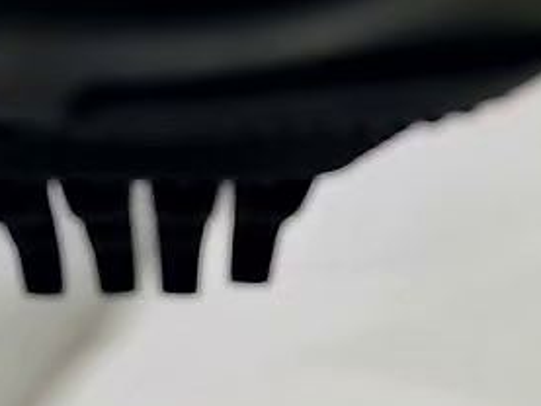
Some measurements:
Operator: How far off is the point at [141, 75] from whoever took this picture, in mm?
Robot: Roughly 57 millimetres.
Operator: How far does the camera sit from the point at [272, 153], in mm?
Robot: Roughly 78 millimetres.
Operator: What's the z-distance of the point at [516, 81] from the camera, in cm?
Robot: Roughly 6.9 centimetres.
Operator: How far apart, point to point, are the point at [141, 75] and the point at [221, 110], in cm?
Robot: Roughly 1.0 centimetres.
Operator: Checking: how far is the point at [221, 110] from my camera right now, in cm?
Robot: Roughly 6.5 centimetres.
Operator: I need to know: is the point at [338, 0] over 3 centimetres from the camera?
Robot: Yes.
